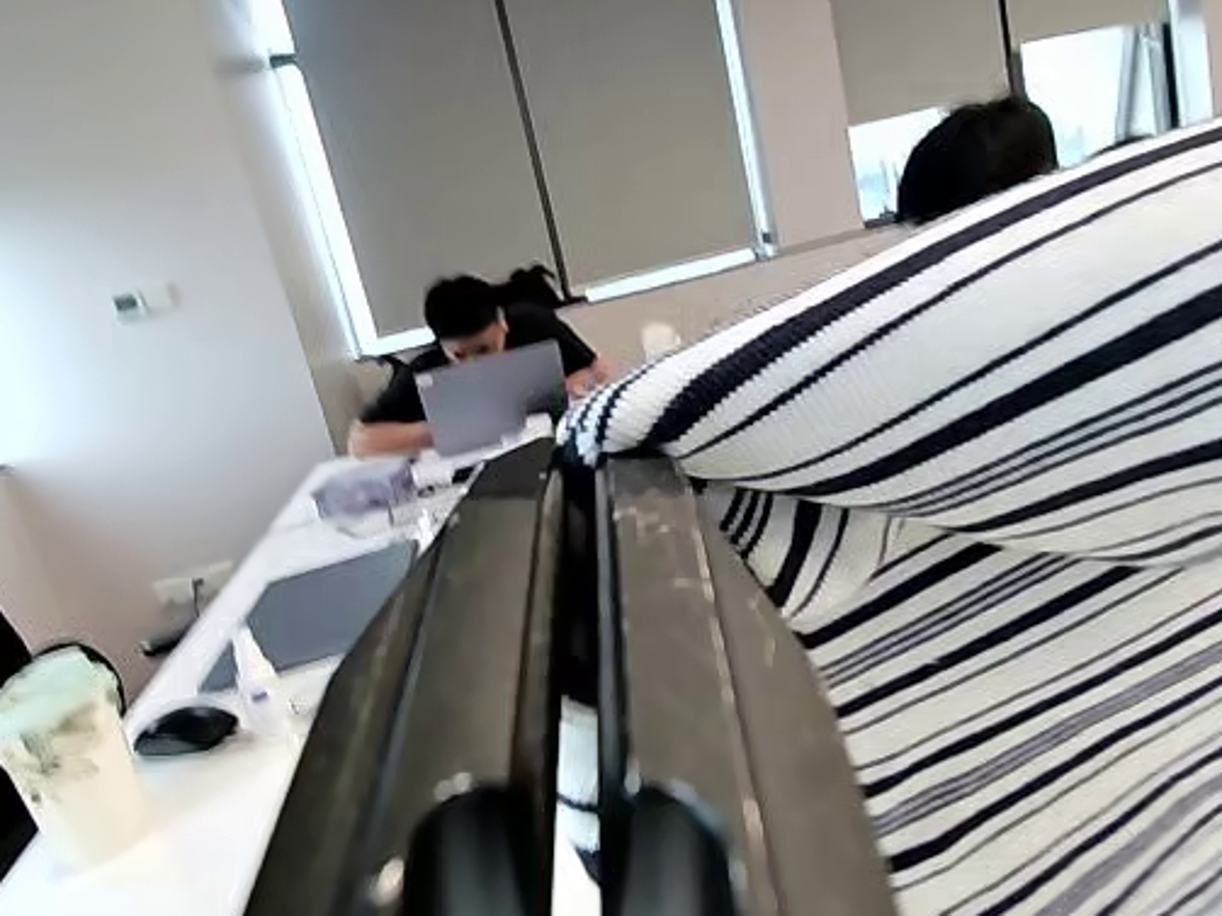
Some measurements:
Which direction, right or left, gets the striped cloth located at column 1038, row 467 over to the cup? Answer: left
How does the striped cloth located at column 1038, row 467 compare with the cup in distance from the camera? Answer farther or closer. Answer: closer
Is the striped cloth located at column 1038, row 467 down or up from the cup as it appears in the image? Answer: up
